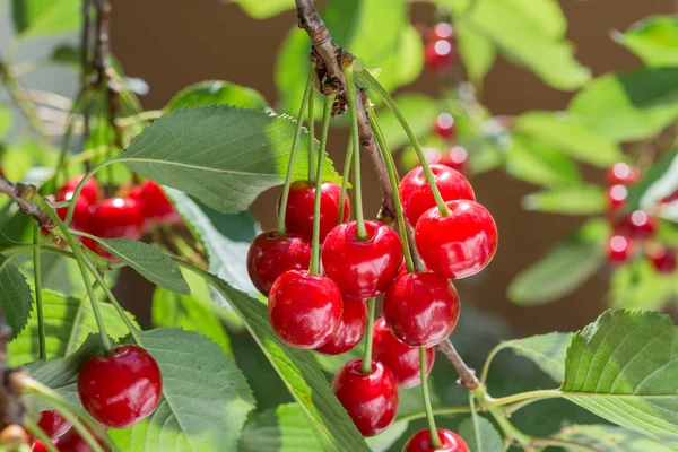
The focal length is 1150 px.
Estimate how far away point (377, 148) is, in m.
0.292
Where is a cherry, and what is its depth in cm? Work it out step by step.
Location: (121, 387)
Edge pixels: (83, 405), (159, 368)
Apparent size = √((159 - 83)² + (405 - 368)²) = 85 px
Physical size ≈ 2.0 cm
Distance from the camera = focal length × physical size / apparent size = 1150 × 2.0 / 85 = 27.1 cm
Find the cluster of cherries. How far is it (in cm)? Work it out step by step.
Location: (372, 277)
Edge pixels: (336, 394), (419, 168)
Apparent size = √((419 - 336)² + (394 - 168)²) = 241 px
Physical size ≈ 5.9 cm
Distance from the camera = focal length × physical size / apparent size = 1150 × 5.9 / 241 = 28.2 cm
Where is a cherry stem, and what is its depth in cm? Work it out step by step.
Location: (318, 183)
Edge pixels: (311, 274), (329, 95)
Apparent size = √((329 - 311)² + (274 - 95)²) = 180 px
Physical size ≈ 4.4 cm
Distance from the camera = focal length × physical size / apparent size = 1150 × 4.4 / 180 = 28.1 cm
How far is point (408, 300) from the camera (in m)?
0.277
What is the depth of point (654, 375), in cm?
29.2
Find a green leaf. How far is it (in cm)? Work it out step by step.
Location: (219, 155)
Edge pixels: (122, 153), (330, 162)
Apparent size = √((330 - 122)² + (162 - 153)²) = 208 px
Physical size ≈ 5.5 cm
Distance from the camera = focal length × physical size / apparent size = 1150 × 5.5 / 208 = 30.4 cm
